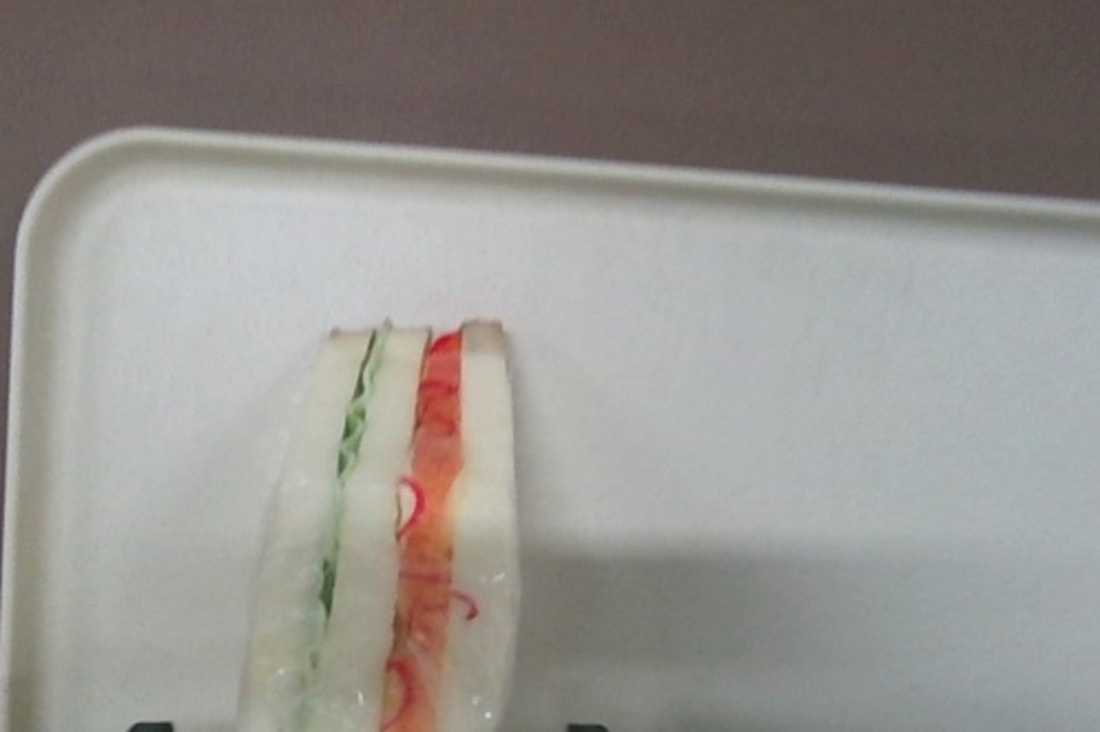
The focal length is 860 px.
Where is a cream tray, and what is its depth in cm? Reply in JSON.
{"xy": [789, 379], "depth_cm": 23.0}
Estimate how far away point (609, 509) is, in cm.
23.3
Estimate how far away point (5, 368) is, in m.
0.235
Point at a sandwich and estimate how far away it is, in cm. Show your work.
Pixel: (390, 622)
Opposite edges: (248, 647), (512, 674)
Size in pixels = √((512 - 248)² + (674 - 647)²) = 265 px
Actual size ≈ 5.0 cm
Depth = focal length · actual size / size in pixels = 860 · 5.0 / 265 = 16.2 cm
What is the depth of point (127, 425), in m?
0.233
